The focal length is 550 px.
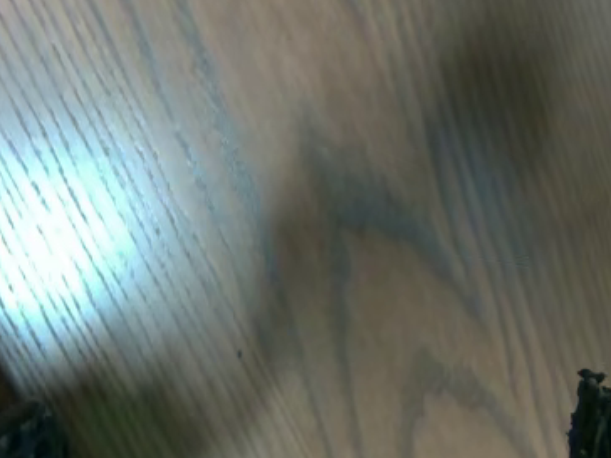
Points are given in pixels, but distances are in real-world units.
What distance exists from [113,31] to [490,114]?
0.158m

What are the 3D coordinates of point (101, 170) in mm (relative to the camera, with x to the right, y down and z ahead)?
(-80, -23, 215)

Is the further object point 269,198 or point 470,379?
point 470,379

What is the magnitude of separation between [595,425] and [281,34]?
0.181m

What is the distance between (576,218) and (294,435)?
16.0 cm

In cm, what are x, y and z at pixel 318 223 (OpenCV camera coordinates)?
(0.5, -0.2, 22.9)

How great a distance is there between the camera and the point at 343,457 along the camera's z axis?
24.3cm

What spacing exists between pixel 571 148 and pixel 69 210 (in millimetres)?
215

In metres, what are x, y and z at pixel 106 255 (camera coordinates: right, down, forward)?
(-0.079, 0.011, 0.219)

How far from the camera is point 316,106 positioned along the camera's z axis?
8.80 inches

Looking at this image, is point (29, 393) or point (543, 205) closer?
point (29, 393)

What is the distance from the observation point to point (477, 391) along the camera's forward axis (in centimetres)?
24.9

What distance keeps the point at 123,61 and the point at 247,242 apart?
8.5 cm

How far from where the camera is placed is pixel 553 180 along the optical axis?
9.51 inches

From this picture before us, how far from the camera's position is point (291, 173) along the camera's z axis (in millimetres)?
225

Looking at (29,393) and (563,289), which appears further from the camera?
(563,289)

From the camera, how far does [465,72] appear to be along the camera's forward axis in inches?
9.06

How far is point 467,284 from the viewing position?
0.242m

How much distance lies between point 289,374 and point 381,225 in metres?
0.076

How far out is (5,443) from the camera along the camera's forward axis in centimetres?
8.0

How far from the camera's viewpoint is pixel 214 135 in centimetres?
21.9
